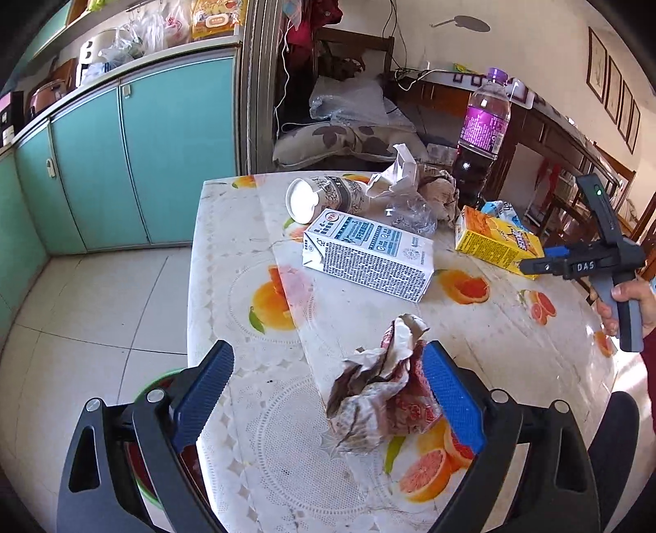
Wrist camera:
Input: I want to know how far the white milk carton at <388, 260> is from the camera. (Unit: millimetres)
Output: ~192 millimetres
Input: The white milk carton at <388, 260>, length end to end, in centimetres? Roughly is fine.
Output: ~11 centimetres
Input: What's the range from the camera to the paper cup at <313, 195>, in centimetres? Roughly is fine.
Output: ~26 centimetres
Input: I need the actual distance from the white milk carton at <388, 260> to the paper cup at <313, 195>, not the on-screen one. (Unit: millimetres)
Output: ~118 millimetres
